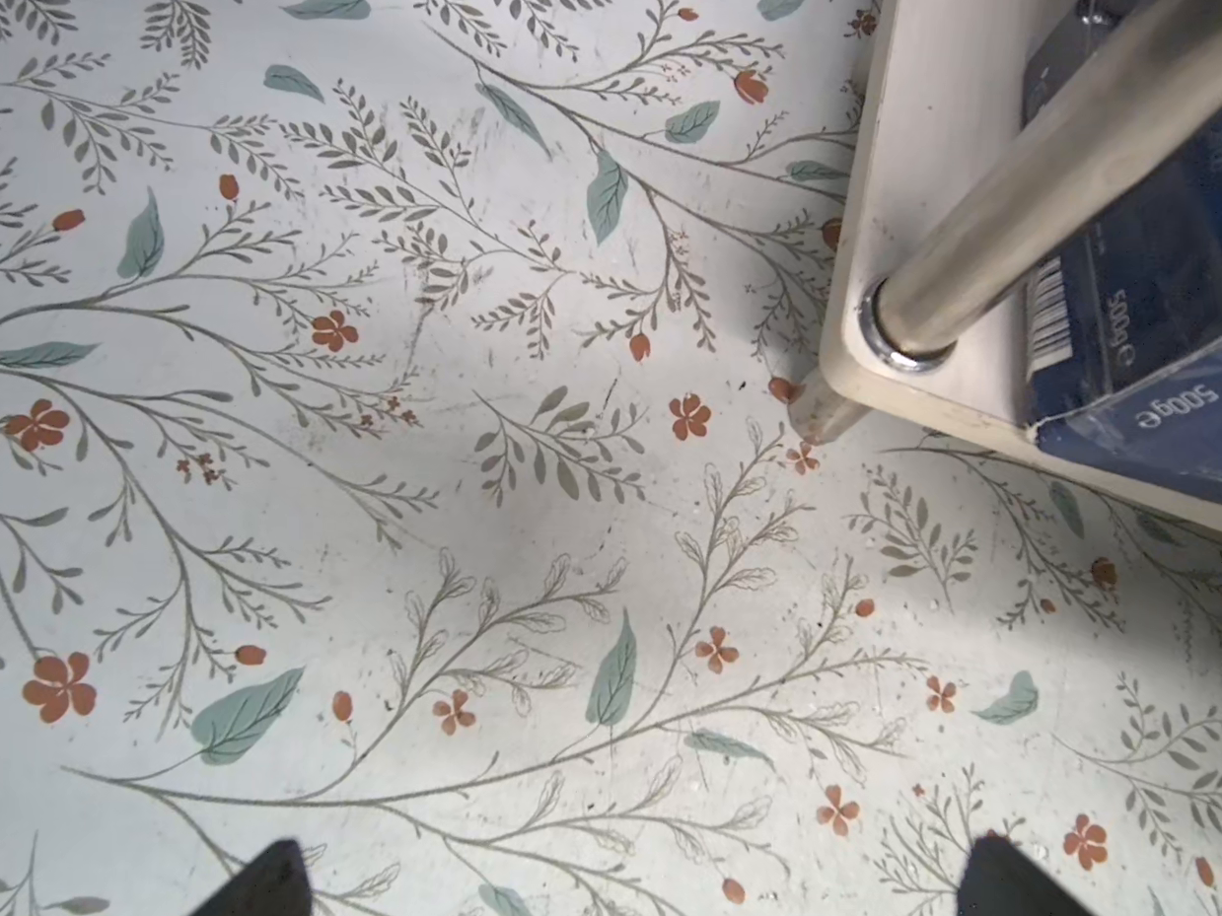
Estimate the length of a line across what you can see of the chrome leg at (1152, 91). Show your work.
True size ≈ 2.3 cm
Endpoints: (1107, 37), (1190, 137)
Size in pixels = √((1190 - 1107)² + (137 - 37)²) = 130 px
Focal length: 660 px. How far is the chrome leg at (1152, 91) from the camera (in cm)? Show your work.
Depth = focal length · true size / size in pixels = 660 · 2.3 / 130 = 11.7 cm
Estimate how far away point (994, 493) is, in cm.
26.0
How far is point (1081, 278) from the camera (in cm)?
18.1
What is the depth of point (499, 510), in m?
0.224
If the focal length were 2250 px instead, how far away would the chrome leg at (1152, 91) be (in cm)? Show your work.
Depth = focal length · true size / size in pixels = 2250 · 2.3 / 130 = 39.8 cm
